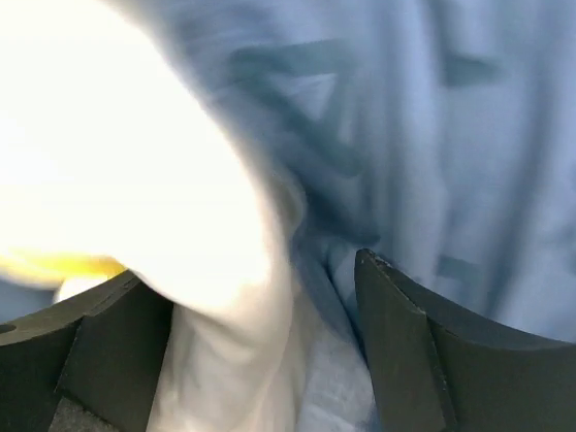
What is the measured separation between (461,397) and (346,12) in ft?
0.423

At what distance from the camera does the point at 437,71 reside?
0.152 meters

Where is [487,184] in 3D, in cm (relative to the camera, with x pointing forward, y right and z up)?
(16.0, 7.9, 1.3)

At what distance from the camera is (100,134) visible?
0.113m

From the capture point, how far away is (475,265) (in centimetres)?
16.3

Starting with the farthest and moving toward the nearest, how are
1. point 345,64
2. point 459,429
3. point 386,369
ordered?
1. point 345,64
2. point 386,369
3. point 459,429

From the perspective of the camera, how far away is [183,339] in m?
0.119

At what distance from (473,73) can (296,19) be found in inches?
2.84

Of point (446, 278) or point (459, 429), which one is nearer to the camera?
point (459, 429)

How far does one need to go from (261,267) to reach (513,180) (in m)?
0.111

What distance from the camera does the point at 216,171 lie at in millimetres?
116

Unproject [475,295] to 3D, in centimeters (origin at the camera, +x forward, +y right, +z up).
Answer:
(16.4, 7.5, -3.2)

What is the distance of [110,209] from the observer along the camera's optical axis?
0.367ft

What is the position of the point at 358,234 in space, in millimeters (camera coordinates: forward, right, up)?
(155, 27, -7)

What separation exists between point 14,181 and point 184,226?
0.049m

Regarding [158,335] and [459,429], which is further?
[158,335]

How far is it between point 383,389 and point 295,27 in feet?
0.388

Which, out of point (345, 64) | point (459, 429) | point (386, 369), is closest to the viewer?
point (459, 429)

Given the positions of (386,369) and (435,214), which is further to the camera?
(435,214)

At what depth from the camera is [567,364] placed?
0.141 feet

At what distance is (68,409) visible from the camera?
72mm

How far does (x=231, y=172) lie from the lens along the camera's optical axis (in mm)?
117

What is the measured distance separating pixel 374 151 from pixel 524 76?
7.2 centimetres
